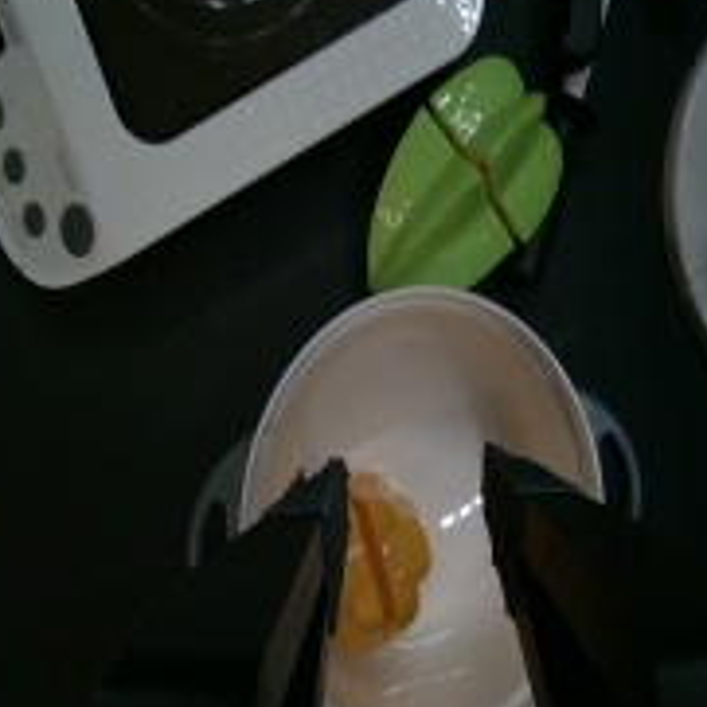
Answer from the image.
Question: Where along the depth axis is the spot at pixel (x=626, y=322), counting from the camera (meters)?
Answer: 0.239

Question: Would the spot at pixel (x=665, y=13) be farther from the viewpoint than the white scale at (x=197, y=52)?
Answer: Yes

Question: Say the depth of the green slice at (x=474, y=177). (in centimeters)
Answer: 20.2

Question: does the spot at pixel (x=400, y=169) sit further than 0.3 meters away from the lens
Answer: No

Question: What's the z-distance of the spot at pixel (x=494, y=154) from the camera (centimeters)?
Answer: 20.1

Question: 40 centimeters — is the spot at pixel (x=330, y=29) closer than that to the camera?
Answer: Yes

